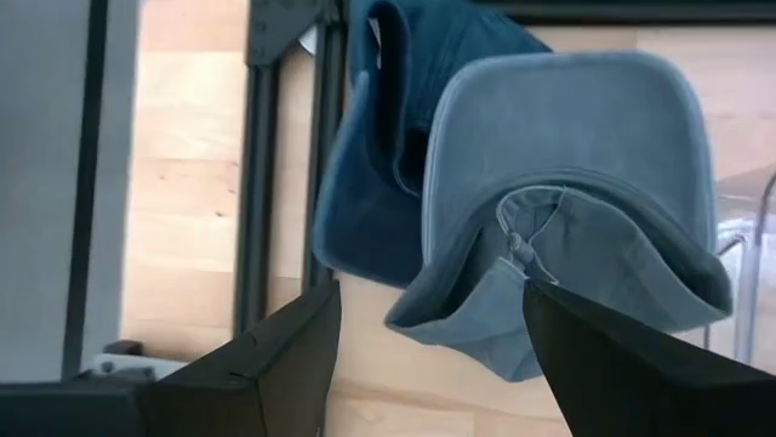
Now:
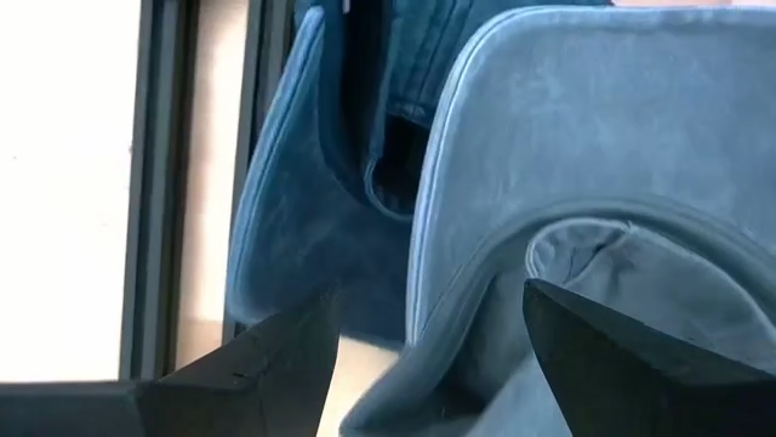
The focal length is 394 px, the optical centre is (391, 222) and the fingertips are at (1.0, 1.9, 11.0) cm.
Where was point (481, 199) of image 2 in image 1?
[466, 176]
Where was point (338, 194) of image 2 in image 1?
[377, 181]
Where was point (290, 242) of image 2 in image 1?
[350, 210]
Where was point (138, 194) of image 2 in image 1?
[245, 189]
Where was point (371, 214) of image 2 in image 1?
[397, 194]
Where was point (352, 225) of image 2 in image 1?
[385, 201]
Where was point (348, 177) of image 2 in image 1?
[383, 168]
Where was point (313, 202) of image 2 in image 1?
[364, 182]
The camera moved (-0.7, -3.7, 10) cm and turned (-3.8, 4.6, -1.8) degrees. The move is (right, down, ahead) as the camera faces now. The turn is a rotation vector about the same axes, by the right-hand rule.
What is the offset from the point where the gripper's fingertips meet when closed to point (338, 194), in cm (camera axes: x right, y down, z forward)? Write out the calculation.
Match in image 1: (377, 181)
Lens distortion: small
Without the rotation = (377, 181) rotated by (3.8, -4.6, 1.8) degrees = (347, 153)
Parallax in y = 153 - 194 = -41 px
Pixels from centre = 153 - 222 = -69 px
Depth = (focal length · move down - pixels from centre · move ahead) / parallax = (394 · (-3.7) - (-69) · 10) / (-41) = (-1457.8 - (-690)) / (-41) = -767.8 / (-41) = 18.7 cm
Right of the camera = (x - centre x) · depth / focal length = (338 - 391) · 18.7 / 394 = -2.5 cm
Down from the camera = (y - centre y) · depth / focal length = (194 - 222) · 18.7 / 394 = -1.3 cm
Offset = (right, down, depth) - fingertips = (-2.5, -1.3, 18.7) - (1.0, 1.9, 11.0) = (-3.5, -3.2, 7.7) cm
If I closed now, would that point be between the fingertips? no
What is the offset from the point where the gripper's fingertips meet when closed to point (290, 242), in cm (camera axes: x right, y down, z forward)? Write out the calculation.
Match in image 1: (350, 210)
Lens distortion: small
Without the rotation = (350, 210) rotated by (3.8, -4.6, 1.8) degrees = (318, 182)
Parallax in y = 182 - 242 = -60 px
Pixels from centre = 182 - 222 = -40 px
Depth = (focal length · move down - pixels from centre · move ahead) / parallax = (394 · (-3.7) - (-40) · 10) / (-60) = (-1457.8 - (-400)) / (-60) = -1057.8 / (-60) = 17.6 cm
Right of the camera = (x - centre x) · depth / focal length = (290 - 391) · 17.6 / 394 = -4.5 cm
Down from the camera = (y - centre y) · depth / focal length = (242 - 222) · 17.6 / 394 = 0.9 cm
Offset = (right, down, depth) - fingertips = (-4.5, 0.9, 17.6) - (1.0, 1.9, 11.0) = (-5.5, -1.0, 6.6) cm
If I closed now, would that point be between the fingertips? no
